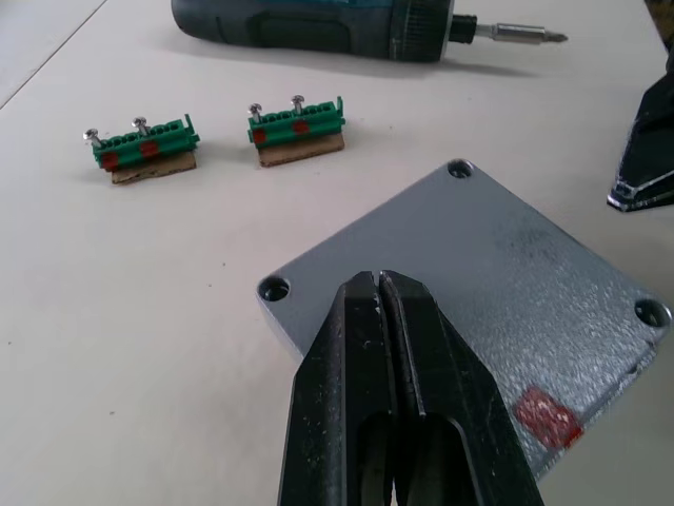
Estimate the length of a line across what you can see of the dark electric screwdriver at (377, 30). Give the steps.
Actual size ≈ 22.1 cm
Edge pixels: (182, 30), (546, 30)
Size in the image = 546 - 182 = 364 px
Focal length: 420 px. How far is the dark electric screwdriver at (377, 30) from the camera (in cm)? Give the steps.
Distance = focal length · actual size / size in the image = 420 · 22.1 / 364 = 25.5 cm
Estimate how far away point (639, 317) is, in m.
0.100
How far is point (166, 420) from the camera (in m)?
0.143
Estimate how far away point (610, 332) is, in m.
0.095
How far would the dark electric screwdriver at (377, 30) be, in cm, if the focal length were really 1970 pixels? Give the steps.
Distance = focal length · actual size / size in the image = 1970 · 22.1 / 364 = 119.6 cm
